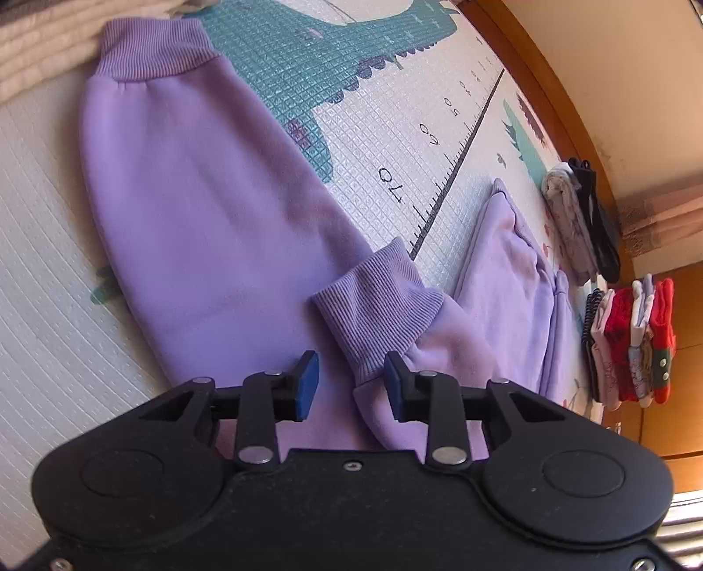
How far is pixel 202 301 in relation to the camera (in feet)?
0.451

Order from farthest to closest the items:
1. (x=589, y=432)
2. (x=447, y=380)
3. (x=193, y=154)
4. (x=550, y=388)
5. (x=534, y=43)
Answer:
(x=534, y=43) > (x=550, y=388) > (x=193, y=154) > (x=447, y=380) > (x=589, y=432)

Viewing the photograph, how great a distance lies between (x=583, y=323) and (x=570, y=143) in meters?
0.993

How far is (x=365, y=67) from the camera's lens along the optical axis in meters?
0.266

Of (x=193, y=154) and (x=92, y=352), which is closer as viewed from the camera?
(x=92, y=352)

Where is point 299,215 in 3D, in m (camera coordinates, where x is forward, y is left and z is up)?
(0.178, 0.030, 0.038)

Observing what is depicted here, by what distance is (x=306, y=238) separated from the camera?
0.587 ft

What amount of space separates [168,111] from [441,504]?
19.7cm

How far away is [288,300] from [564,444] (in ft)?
0.457

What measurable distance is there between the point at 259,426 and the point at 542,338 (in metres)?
0.372

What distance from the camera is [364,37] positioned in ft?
0.928

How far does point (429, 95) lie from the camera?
33.0 centimetres

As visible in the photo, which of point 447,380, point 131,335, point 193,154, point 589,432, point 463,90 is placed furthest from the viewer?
point 463,90

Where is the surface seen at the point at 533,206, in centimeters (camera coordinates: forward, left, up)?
(46.7, -29.2, 12.5)

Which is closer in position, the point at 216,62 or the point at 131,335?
the point at 131,335

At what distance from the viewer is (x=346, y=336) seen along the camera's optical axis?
16.6cm

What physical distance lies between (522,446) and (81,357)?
16.3cm

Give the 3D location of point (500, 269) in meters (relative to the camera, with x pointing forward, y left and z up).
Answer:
(0.318, -0.153, 0.014)

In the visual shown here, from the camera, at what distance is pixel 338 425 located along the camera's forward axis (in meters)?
0.166

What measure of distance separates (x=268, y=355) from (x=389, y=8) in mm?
478

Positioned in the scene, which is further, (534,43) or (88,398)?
(534,43)

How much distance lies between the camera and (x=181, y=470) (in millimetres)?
50

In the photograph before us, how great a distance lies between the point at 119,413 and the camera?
0.360 ft
